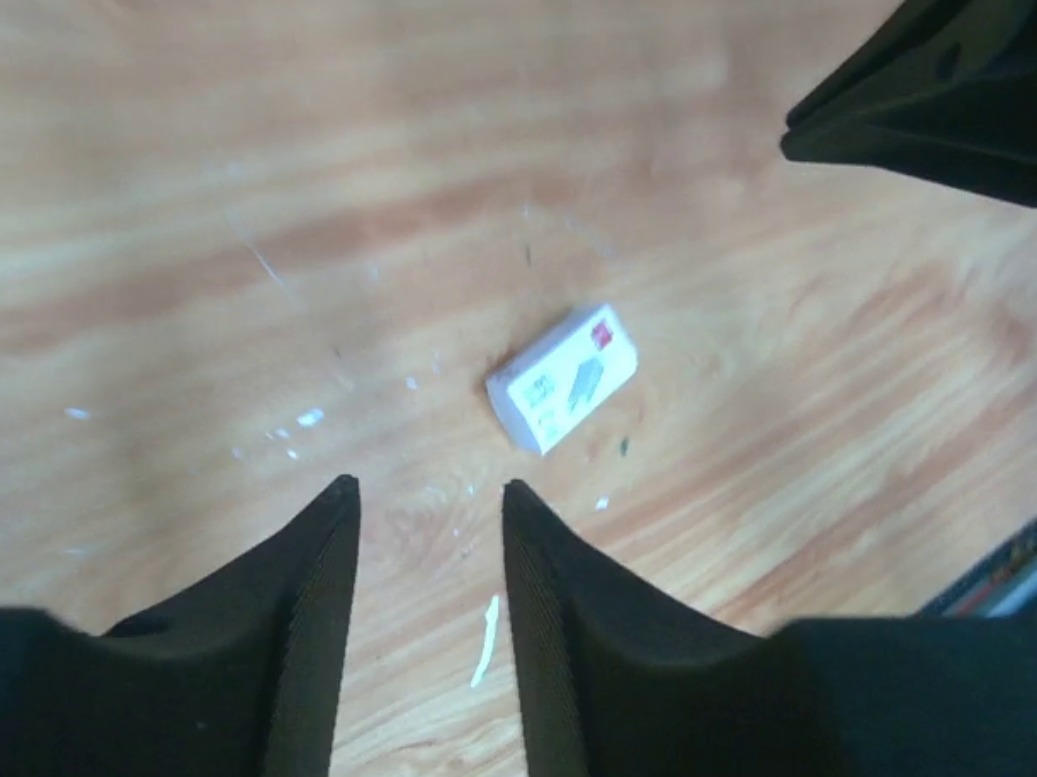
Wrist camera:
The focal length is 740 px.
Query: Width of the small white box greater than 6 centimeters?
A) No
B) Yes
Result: A
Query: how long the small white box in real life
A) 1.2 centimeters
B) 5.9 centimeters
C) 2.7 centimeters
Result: B
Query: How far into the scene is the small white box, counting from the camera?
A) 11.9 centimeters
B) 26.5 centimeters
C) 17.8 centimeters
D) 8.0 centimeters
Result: B
